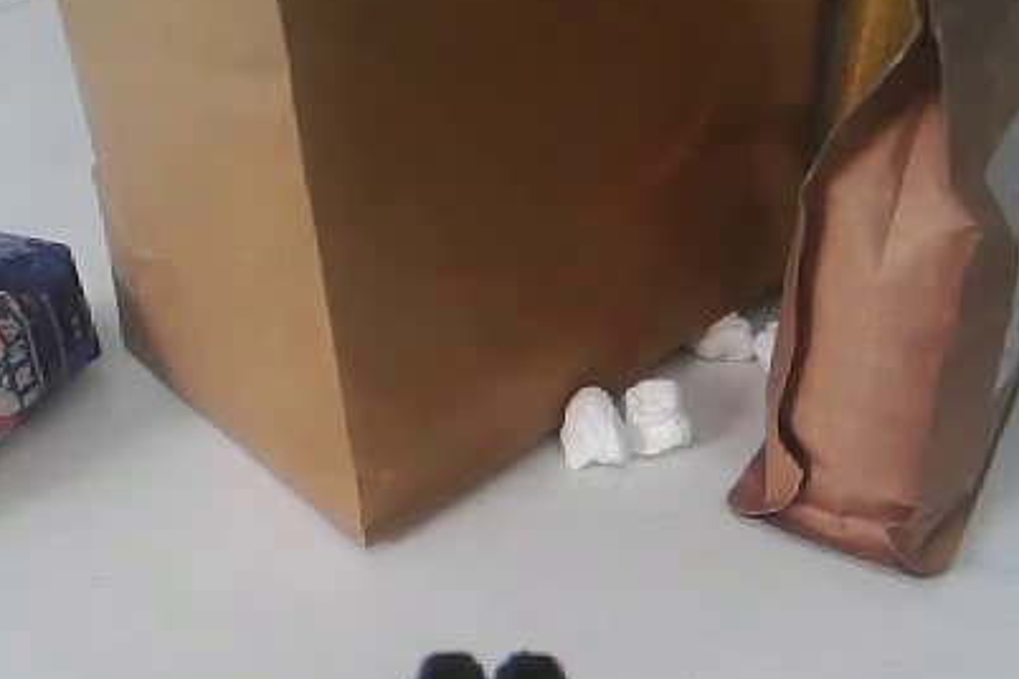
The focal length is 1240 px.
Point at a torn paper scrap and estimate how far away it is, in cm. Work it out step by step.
Pixel: (591, 429)
Endpoints: (589, 388), (597, 463)
Apparent size = √((597 − 589)² + (463 − 388)²) = 75 px
Actual size ≈ 2.5 cm
Depth = focal length × actual size / apparent size = 1240 × 2.5 / 75 = 41.3 cm
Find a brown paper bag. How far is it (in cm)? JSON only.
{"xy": [929, 196], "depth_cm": 29.8}
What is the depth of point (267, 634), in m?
0.338
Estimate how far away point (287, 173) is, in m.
0.291
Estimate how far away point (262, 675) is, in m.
0.326
